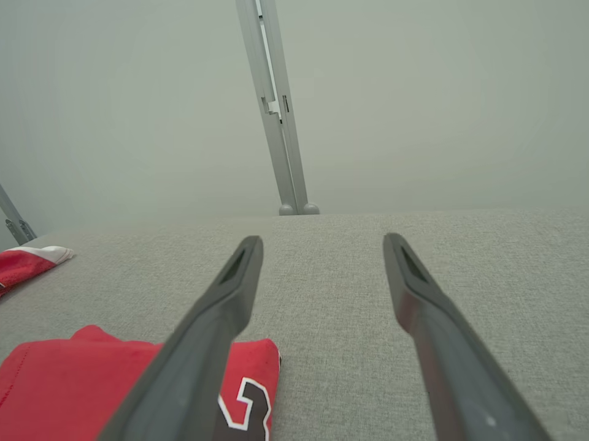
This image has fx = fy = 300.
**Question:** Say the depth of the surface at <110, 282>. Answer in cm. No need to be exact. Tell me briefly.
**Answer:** Around 37 centimetres.

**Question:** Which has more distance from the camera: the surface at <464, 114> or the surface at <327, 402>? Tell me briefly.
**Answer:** The more distant is the surface at <464, 114>.

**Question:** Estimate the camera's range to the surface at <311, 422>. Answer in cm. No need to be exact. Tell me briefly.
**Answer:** 19 centimetres, roughly.

